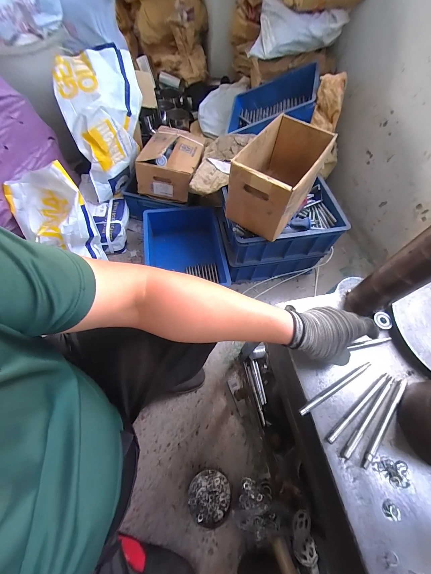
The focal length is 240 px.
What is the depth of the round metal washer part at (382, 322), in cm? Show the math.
Endpoints: (382, 311), (382, 330)
Actual size ≈ 3.6 cm
Size in pixels = 330 − 311 = 19 px
Distance from the camera = focal length × actual size ÷ size in pixels = 240 × 3.6 ÷ 19 = 45.5 cm
